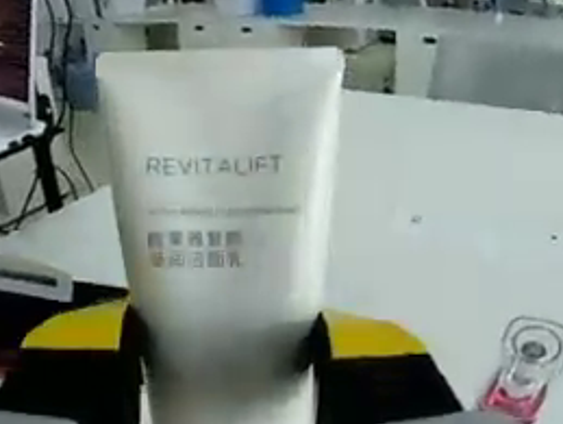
From the camera's viewpoint, the closer of the surface at (x=368, y=81) and the surface at (x=342, y=222) is the surface at (x=342, y=222).
The surface at (x=509, y=251) and the surface at (x=455, y=70) differ in depth, and the closer of them is the surface at (x=509, y=251).
Of the surface at (x=188, y=398) and the surface at (x=16, y=70), the camera is farther from the surface at (x=16, y=70).
Straight-line distance, the surface at (x=342, y=222) to the surface at (x=455, y=70): 0.80 m.
The range from the camera to the surface at (x=74, y=266) is 0.54 m.
The segment joining the surface at (x=188, y=398) and the surface at (x=16, y=70) has a length of 0.66 m.
